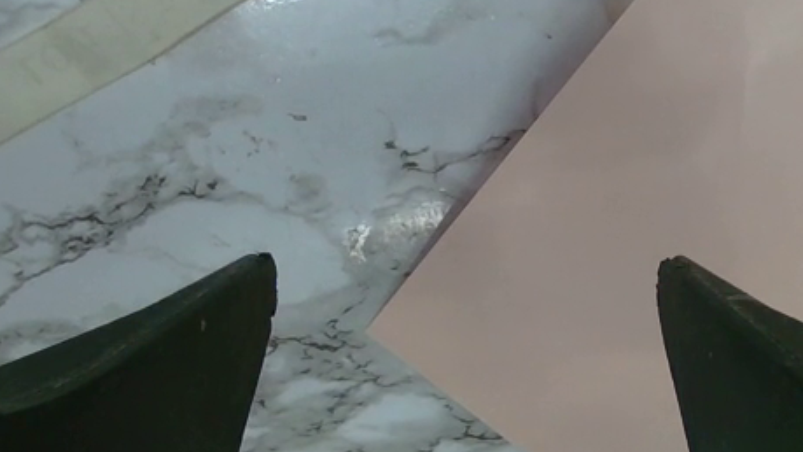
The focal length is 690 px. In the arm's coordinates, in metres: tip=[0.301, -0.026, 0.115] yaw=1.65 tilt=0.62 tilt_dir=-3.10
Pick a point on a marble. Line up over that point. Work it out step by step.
Marble: pixel (319, 132)
Going straight down, the gripper lands at: (467, 166)
Gap right in the picture ≈ -0.052 m
Gap up in the picture ≈ 0.013 m
Picture right, in the arm's axes = (cos(yaw), sin(yaw)) = (cos(1.65), sin(1.65)) = (-0.079, 0.997)
Picture up, in the arm's axes = (-sin(yaw), cos(yaw)) = (-0.997, -0.079)
Move = gap right * picture right + gap up * picture up = -0.052 * (-0.079, 0.997) + 0.013 * (-0.997, -0.079) = (-0.009, -0.053) m
Target = tip + move = (0.301, -0.026) + (-0.009, -0.053) = (0.292, -0.079) m
Length of the move = sqrt((-0.009)^2 + (-0.053)^2) = 0.054 m
Lined up before the move (within 0.02 m)? 0.054 >= 0.02, so no
